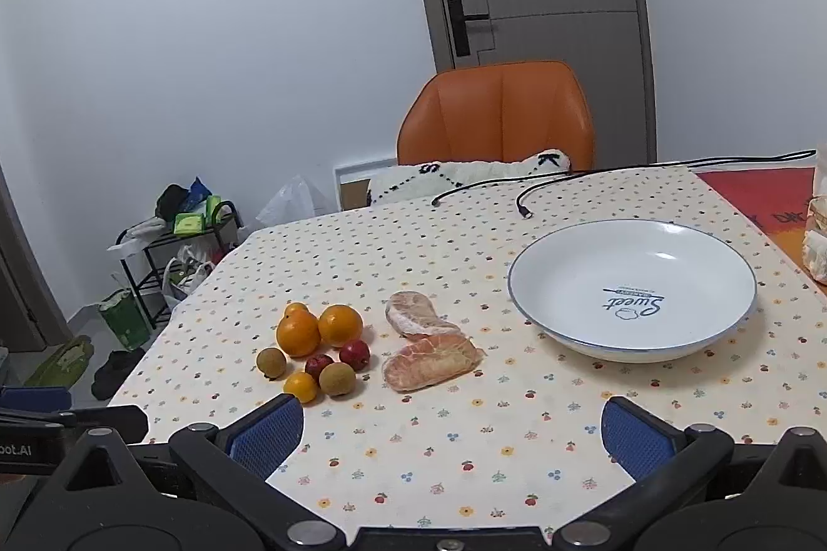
Operator: is the peeled pomelo segment located at 431,360 thinner than 90 millimetres across
Robot: Yep.
Operator: Not the pixel distance, the real one: how far is the white plate located at 625,289 from the peeled pomelo segment located at 431,360? A rough figure will do. Spell it out.
Robot: One hundred eighty-two millimetres.
Operator: how long the peeled pomelo segment located at 431,360 is? A rough figure will do. Spell it out.
Robot: Seventy-one millimetres.
